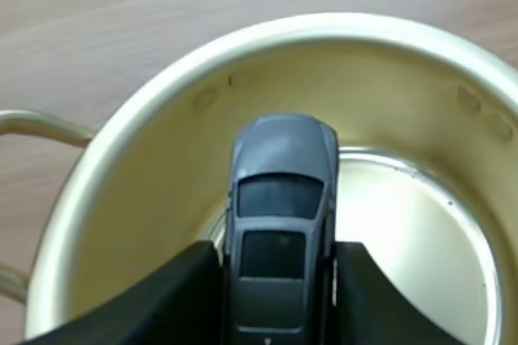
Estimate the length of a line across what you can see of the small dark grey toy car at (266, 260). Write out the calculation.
Physical span ≈ 2.3 cm
Endpoints: (224, 259), (333, 262)
Span in pixels = √((333 - 224)² + (262 - 259)²) = 109 px
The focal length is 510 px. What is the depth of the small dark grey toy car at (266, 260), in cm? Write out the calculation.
Depth = focal length · physical span / span in pixels = 510 · 2.3 / 109 = 10.8 cm
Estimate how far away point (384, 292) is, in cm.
8.7
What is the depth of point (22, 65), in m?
0.287
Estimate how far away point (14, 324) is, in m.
0.211
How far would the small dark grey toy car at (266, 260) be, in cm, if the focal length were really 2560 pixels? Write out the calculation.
Depth = focal length · physical span / span in pixels = 2560 · 2.3 / 109 = 54.0 cm
